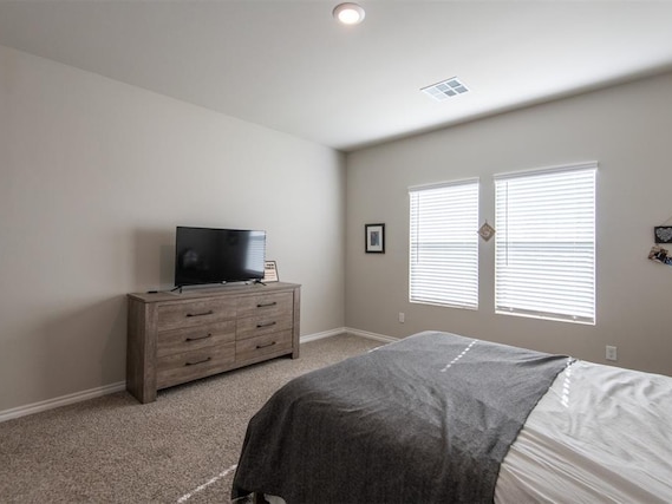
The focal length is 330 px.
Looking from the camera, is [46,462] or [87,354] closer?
[46,462]

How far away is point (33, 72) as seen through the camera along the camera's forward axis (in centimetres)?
264

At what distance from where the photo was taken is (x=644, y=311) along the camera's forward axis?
108 inches

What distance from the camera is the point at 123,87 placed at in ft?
9.99

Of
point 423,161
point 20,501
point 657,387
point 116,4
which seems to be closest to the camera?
point 657,387

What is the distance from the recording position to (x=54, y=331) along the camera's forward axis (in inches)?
108

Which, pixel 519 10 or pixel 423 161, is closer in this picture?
pixel 519 10

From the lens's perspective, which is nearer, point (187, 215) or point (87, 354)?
point (87, 354)

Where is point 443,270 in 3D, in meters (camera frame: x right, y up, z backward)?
(1.32, -0.23, -4.04)

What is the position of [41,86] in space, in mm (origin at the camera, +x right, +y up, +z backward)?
(-2279, 1283, -2679)

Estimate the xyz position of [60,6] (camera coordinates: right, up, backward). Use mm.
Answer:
(-1690, 1511, -2119)

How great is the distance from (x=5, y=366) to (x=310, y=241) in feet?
10.1

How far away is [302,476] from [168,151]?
10.3 ft

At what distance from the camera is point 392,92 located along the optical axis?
3111 mm

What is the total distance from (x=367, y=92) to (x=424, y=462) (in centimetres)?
299

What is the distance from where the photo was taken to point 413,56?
2.50m

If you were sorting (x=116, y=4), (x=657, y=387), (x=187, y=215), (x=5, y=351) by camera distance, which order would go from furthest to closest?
(x=187, y=215), (x=5, y=351), (x=116, y=4), (x=657, y=387)

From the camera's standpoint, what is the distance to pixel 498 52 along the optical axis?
2434 mm

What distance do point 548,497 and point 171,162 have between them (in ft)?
11.9

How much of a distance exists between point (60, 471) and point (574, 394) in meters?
2.70

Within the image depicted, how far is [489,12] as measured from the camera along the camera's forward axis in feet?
6.69

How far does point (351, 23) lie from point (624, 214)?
9.03ft

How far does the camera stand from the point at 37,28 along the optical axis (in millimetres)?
2330
